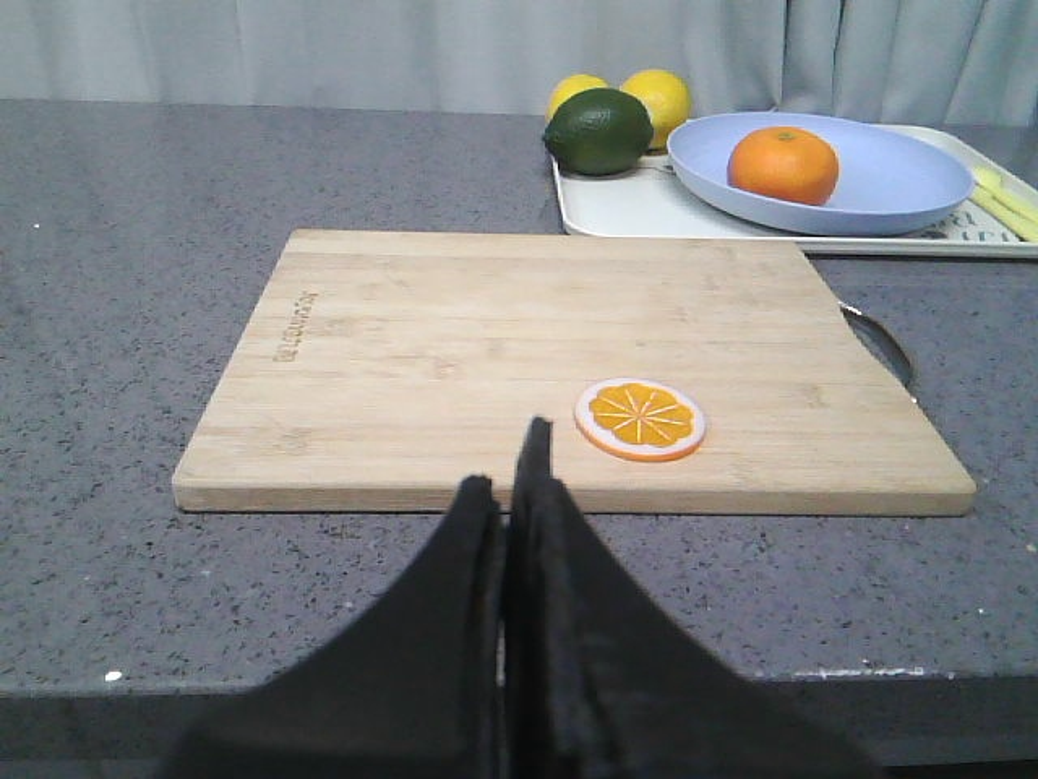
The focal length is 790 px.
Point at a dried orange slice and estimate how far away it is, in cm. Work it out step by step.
Position in the image: (643, 421)
Edges: (575, 404), (703, 436)
Size in the image = √((703 - 575)² + (436 - 404)²) = 132 px
Actual size ≈ 5.7 cm
Depth = focal length · actual size / size in the image = 790 · 5.7 / 132 = 34.1 cm
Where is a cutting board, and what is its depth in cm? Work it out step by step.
Position in the image: (398, 357)
Edges: (226, 370), (891, 375)
Size in the image = √((891 - 226)² + (375 - 370)²) = 665 px
Actual size ≈ 32.4 cm
Depth = focal length · actual size / size in the image = 790 · 32.4 / 665 = 38.5 cm
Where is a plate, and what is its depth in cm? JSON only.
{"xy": [899, 185], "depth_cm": 63.9}
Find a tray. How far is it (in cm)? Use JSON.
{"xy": [639, 203], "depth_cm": 61.3}
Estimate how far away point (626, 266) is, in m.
0.486
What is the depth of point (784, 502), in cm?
32.9
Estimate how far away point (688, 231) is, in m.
0.573
